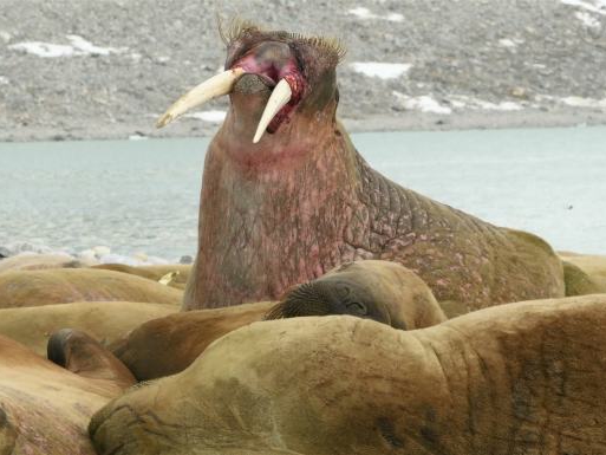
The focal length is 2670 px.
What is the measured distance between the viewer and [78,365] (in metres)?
8.05

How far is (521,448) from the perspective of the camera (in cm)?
539

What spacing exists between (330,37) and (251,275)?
1.00m

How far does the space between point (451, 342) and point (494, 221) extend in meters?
41.0

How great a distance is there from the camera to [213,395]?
5.52m

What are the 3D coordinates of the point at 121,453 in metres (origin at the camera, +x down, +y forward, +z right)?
(0.48, 5.72, -0.39)

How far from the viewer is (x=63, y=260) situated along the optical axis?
58.8 ft

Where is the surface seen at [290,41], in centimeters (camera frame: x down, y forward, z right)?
(-69, 995, -5)

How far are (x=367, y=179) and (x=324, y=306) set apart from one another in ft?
14.9

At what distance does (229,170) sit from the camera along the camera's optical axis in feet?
33.6

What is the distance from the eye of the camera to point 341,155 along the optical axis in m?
10.7

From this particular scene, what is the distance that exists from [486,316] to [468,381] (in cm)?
44

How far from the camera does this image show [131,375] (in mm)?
8071

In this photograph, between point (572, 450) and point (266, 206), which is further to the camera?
point (266, 206)

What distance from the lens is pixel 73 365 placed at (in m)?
8.08

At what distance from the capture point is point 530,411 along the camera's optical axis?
17.9 ft

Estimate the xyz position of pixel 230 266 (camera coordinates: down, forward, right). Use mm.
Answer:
(151, 10305, -278)

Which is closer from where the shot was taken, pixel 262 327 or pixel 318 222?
pixel 262 327

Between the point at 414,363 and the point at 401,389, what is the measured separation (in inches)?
5.3

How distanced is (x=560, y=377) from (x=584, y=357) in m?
0.07

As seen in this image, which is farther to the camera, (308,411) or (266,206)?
(266,206)
